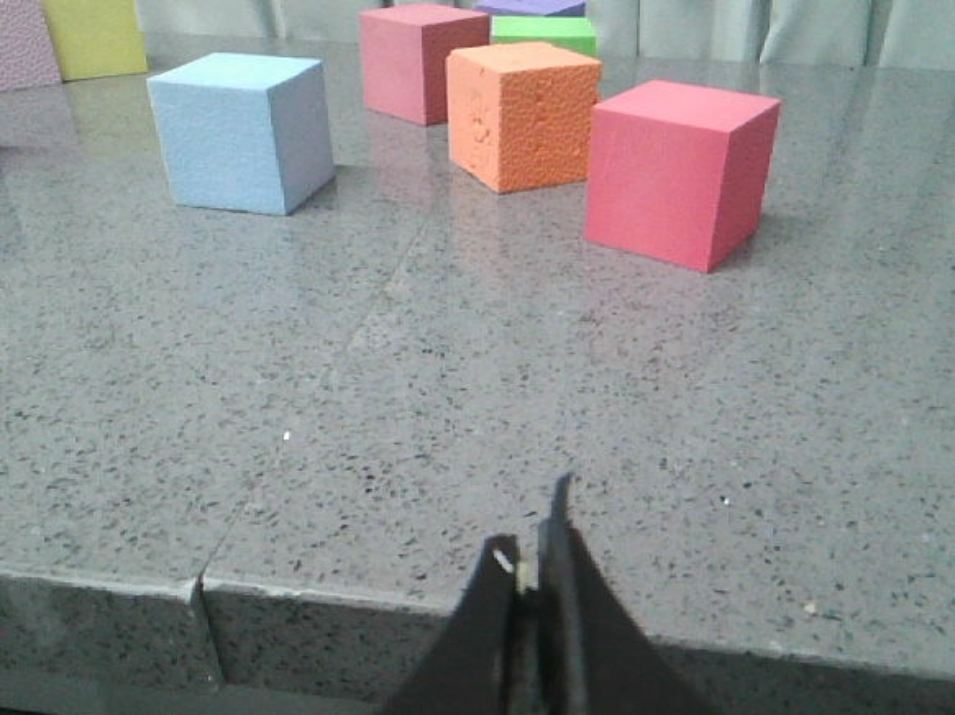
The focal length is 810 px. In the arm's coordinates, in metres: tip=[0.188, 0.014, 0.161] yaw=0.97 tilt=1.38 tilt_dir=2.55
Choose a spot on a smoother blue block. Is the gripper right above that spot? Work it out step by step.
Smoother blue block: pixel (242, 118)
Where the gripper would land: below the image
Gap right in the image: about -0.132 m
Gap up in the image: about 0.293 m
Image right, in the arm's axes = (cos(yaw), sin(yaw)) = (cos(0.97), sin(0.97)) = (0.565, 0.825)
Image up, in the arm's axes = (-sin(yaw), cos(yaw)) = (-0.825, 0.565)
Move = gap right * image right + gap up * image up = -0.132 * (0.565, 0.825) + 0.293 * (-0.825, 0.565) = (-0.316, 0.057) m
New position = tip + move = (0.188, 0.014) + (-0.316, 0.057) = (-0.128, 0.071) m
Length of the move = sqrt((-0.316)^2 + 0.057^2) = 0.321 m
Lined up (within 0.02 m)? 0.321 >= 0.02, so no
